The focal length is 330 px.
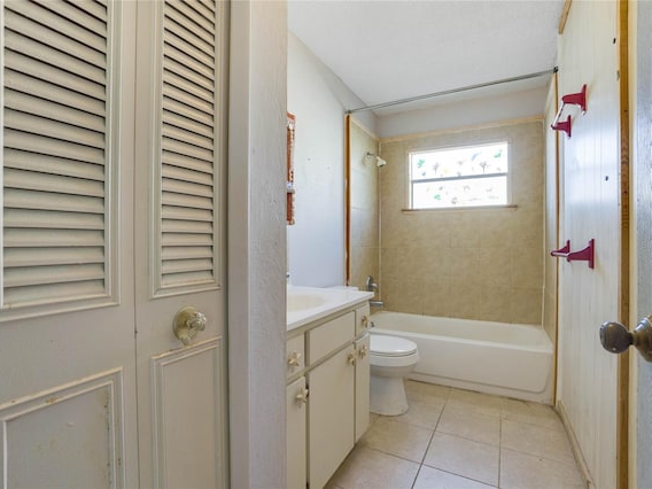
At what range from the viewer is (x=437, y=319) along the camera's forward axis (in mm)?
3348

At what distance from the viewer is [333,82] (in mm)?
2732

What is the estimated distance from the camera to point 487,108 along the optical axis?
3.20 meters

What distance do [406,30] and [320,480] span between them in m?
2.59

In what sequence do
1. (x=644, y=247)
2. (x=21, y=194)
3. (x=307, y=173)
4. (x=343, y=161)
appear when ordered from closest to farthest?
1. (x=21, y=194)
2. (x=644, y=247)
3. (x=307, y=173)
4. (x=343, y=161)

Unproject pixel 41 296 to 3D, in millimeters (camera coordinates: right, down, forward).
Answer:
(-482, 89, 538)

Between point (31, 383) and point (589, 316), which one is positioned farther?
point (589, 316)

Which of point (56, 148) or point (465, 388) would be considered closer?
point (56, 148)

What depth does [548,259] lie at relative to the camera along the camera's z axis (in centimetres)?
285

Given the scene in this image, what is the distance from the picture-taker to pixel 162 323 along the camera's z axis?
2.40 ft

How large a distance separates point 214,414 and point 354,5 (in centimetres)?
220

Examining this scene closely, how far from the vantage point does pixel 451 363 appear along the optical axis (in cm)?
263

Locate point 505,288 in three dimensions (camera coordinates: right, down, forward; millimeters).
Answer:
(1693, 418, 3150)

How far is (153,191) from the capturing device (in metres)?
0.70

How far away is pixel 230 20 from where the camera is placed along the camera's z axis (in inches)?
34.2

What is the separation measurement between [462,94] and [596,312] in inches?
97.4

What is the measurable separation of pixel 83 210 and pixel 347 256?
7.85 feet

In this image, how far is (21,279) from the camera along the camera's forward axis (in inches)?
20.2

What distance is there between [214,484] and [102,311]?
1.89ft

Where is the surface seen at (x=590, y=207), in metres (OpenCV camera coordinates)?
(1.07, -0.15, 1.36)

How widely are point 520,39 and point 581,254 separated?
1717mm

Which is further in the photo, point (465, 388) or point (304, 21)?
point (465, 388)

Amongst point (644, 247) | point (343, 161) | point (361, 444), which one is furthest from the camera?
point (343, 161)
